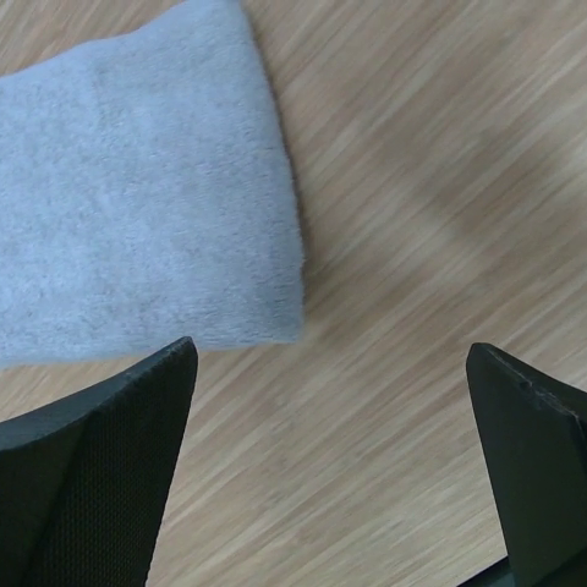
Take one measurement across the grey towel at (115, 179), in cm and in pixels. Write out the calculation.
Physical span ≈ 12.9 cm
Edges: (103, 40), (132, 352)
Span in pixels = √((132 - 103)² + (352 - 40)²) = 313 px
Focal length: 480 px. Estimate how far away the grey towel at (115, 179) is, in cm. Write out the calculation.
Distance = focal length · physical span / span in pixels = 480 · 12.9 / 313 = 19.8 cm
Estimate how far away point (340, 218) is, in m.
0.195
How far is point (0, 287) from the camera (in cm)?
22.4
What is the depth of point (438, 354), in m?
0.191
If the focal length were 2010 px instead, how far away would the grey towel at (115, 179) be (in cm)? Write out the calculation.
Distance = focal length · physical span / span in pixels = 2010 · 12.9 / 313 = 82.8 cm
